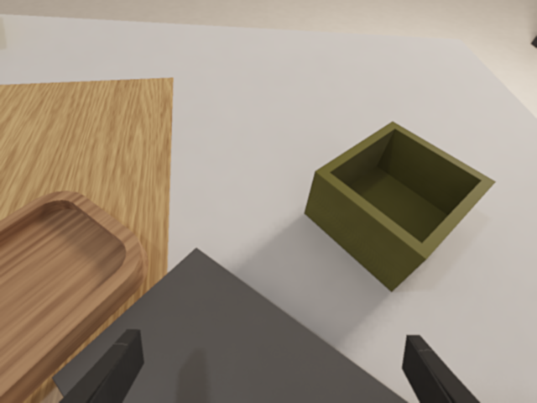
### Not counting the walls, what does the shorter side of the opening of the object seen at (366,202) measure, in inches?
2

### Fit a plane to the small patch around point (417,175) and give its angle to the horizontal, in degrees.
90

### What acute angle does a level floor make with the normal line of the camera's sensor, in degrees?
52

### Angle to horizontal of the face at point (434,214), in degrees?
0

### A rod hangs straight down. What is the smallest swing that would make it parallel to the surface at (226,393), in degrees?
80

